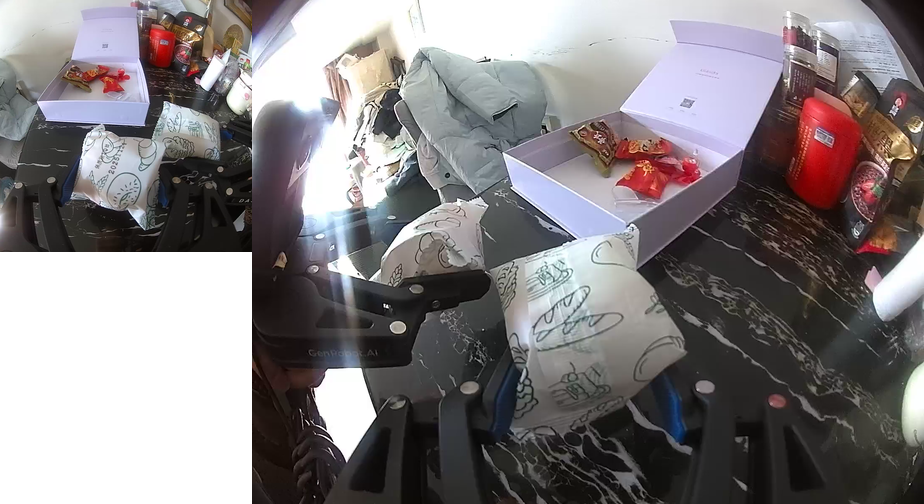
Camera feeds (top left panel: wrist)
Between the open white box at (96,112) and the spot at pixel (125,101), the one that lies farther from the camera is the spot at pixel (125,101).
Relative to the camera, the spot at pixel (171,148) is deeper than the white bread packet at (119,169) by 3.4 cm.
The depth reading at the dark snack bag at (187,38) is 31.9 cm.
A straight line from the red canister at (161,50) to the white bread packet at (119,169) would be 44.6 cm long.
